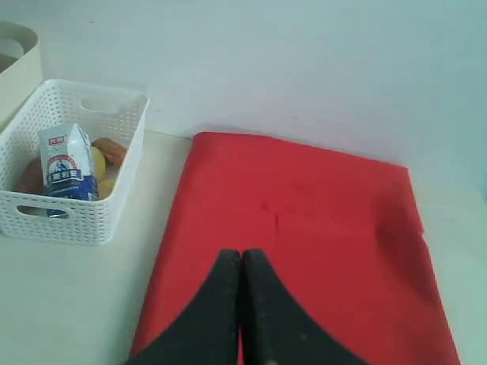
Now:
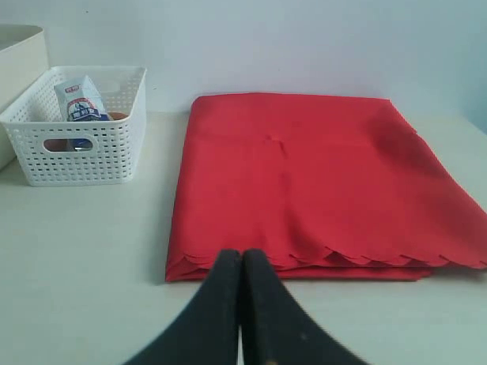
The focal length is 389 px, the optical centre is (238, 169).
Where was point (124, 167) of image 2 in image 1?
[102, 234]
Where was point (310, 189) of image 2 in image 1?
hidden
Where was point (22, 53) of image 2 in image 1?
[7, 81]
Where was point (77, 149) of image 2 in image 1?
[52, 216]
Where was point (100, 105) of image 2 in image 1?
[85, 161]
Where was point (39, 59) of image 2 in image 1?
[30, 77]
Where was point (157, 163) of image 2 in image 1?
[142, 219]
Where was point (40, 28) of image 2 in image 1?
[35, 38]
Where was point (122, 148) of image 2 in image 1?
[101, 220]
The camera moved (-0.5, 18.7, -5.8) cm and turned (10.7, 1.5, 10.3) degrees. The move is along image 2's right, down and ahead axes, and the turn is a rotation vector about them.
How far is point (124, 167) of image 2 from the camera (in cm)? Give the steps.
In image 1: (102, 234)
Lens distortion: small
With the camera's turn undone = (102, 234) rotated by (-10.7, -1.5, -10.3) degrees = (104, 339)
Disparity in y = 339 - 167 = 172 px
Pixels from centre = 339 - 169 = 170 px
Depth = (focal length * move down - pixels from centre * move ahead) / disparity = (389 * 18.7 - 170 * (-5.8)) / 172 = (7274.3 - (-986)) / 172 = 8260.3 / 172 = 48.0 cm
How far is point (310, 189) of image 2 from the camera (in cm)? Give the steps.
In image 1: hidden, so can't triangulate
Depth by eye ~ 46.7 cm
